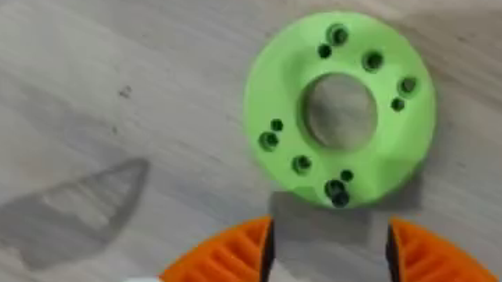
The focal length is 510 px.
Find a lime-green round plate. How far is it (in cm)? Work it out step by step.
Pixel: (332, 42)
Edge pixels: (271, 40), (407, 177)
Size in pixels = √((407 − 271)² + (177 − 40)²) = 193 px
True size ≈ 9.0 cm
Depth = focal length × true size / size in pixels = 510 × 9.0 / 193 = 23.8 cm
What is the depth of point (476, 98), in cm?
24.2
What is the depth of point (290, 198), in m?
0.27
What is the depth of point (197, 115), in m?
0.27
